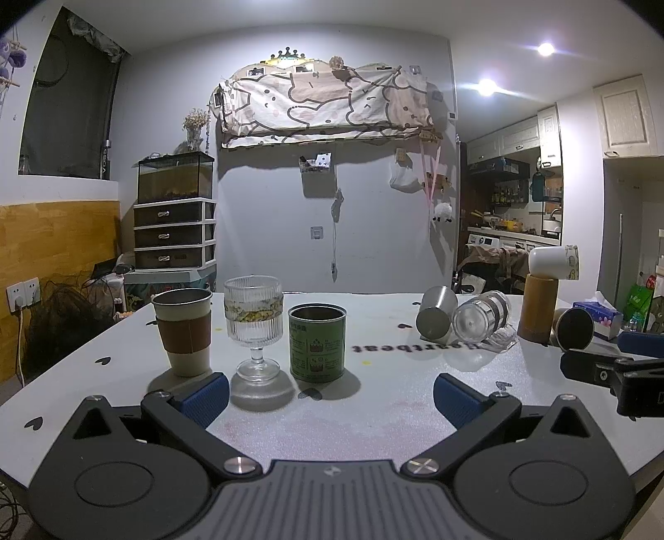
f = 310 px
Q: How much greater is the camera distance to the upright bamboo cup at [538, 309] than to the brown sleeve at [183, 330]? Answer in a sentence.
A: That's about 0.125 metres.
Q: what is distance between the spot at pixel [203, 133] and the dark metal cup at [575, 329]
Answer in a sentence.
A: The distance is about 1.451 metres.
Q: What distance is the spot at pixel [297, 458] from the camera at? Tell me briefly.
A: Depth: 0.240 metres.
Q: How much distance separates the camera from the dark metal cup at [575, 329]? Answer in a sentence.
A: The depth is 0.416 metres.
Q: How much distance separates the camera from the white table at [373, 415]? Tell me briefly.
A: About 0.303 metres.
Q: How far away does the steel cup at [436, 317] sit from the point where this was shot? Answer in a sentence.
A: The depth is 0.482 metres.
